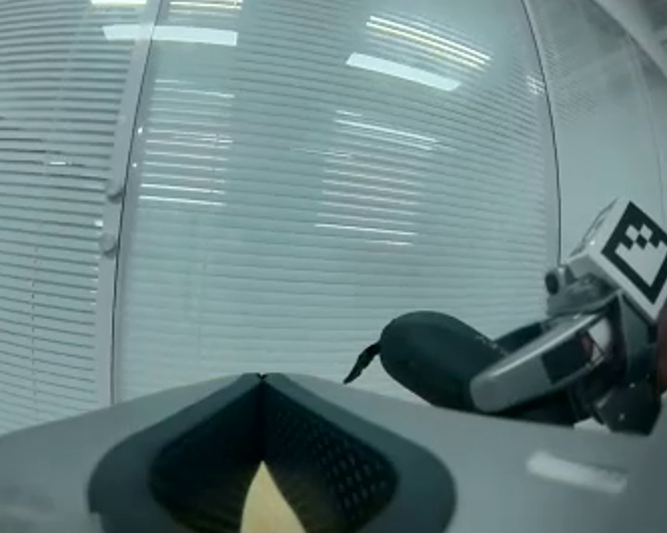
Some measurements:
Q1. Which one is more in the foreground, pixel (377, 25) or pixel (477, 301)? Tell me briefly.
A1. Pixel (377, 25) is the nearer one.

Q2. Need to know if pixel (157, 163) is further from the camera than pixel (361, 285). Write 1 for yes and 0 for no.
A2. 0

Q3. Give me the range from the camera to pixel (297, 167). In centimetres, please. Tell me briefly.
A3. Close to 52.2 cm.

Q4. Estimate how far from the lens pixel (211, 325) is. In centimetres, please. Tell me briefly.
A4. That's 50.5 cm.

